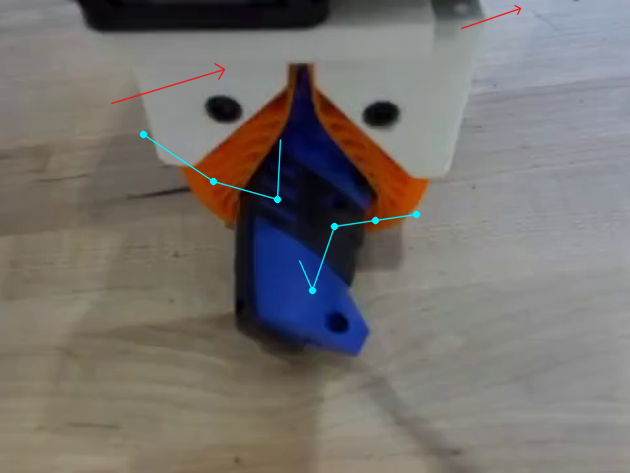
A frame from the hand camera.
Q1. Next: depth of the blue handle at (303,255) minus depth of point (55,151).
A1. Roughly -2.0 inches.

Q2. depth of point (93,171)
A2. Roughly 8.3 inches.

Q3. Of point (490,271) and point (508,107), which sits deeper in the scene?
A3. Point (508,107).

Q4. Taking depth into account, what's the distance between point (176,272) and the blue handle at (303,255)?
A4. Roughly 2.2 inches.

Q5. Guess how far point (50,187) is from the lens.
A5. Roughly 8.2 inches.

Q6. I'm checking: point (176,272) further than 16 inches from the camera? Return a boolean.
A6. False

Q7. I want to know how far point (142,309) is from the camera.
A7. Roughly 7.2 inches.

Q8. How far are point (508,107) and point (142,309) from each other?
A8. Roughly 7.1 inches.

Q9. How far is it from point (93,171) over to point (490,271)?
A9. Roughly 6.8 inches.

